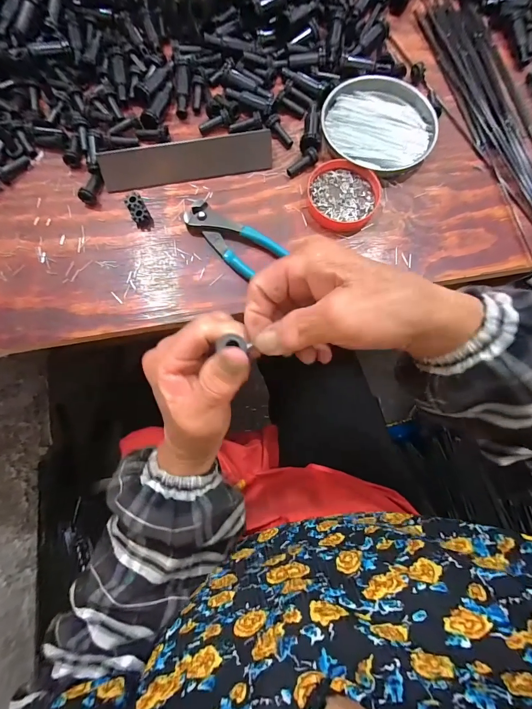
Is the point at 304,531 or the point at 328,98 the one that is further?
the point at 328,98

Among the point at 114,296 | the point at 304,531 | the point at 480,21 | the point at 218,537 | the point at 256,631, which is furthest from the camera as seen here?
the point at 480,21

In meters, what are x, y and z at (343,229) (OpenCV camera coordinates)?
(0.087, -0.140, 0.373)

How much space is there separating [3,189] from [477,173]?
0.550m

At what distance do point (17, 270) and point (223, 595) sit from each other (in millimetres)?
370

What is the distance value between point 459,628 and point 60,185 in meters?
0.522

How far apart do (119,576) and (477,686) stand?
22.9 centimetres

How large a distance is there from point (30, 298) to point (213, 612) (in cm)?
34.0

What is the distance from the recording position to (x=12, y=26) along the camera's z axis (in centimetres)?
40.3

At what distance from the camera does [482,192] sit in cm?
39.1

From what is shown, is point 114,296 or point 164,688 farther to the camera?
point 114,296

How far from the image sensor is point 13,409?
0.929m

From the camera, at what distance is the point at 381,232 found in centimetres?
37.9

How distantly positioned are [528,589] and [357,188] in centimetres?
37.9

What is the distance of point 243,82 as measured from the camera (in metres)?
0.406

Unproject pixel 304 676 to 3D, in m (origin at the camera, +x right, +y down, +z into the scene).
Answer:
(0.020, 0.166, 0.172)

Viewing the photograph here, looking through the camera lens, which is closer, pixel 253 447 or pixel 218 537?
pixel 218 537

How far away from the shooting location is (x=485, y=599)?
18.6 centimetres

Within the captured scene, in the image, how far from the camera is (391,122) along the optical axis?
405mm

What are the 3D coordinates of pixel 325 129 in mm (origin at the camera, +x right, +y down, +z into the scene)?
(71, -266, 394)

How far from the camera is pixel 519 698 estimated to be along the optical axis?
14.3 centimetres

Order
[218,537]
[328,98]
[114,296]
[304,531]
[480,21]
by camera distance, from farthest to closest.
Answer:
[480,21] → [328,98] → [114,296] → [304,531] → [218,537]

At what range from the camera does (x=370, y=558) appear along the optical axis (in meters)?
0.231
